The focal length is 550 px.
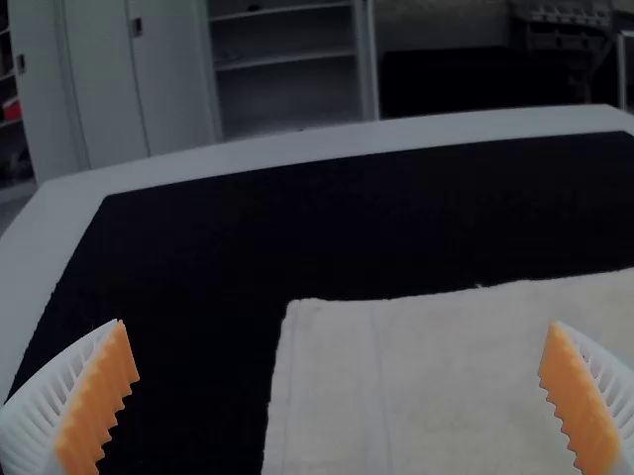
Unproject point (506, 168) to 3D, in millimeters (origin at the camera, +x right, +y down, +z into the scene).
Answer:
(241, -118, 784)

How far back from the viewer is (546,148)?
86.5 centimetres

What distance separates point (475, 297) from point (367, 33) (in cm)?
283.4

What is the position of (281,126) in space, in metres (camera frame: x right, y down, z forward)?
(-0.448, -0.847, 3.725)

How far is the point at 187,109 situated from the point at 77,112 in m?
0.81

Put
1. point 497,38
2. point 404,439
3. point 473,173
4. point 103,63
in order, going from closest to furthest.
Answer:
point 404,439 < point 473,173 < point 103,63 < point 497,38

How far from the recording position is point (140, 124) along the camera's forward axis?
3.35m

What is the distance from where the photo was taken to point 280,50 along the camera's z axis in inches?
142.88

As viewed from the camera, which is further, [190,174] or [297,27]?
[297,27]

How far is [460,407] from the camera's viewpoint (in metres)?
0.36

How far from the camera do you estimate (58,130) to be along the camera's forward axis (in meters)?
3.11

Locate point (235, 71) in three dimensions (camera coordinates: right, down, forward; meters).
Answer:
(-0.789, -1.252, 3.651)

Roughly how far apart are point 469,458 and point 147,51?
3.46 meters

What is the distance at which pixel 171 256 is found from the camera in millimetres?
609

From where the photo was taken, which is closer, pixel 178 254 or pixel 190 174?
pixel 178 254

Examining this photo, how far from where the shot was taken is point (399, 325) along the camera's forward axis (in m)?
0.46

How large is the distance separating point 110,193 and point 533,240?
2.261 feet

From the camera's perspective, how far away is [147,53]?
10.343 ft

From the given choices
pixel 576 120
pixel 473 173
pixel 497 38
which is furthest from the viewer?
pixel 497 38

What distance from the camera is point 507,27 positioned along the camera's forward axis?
396.7cm

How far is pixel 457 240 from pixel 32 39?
326.2 centimetres

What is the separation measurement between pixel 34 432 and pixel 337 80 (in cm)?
391.7
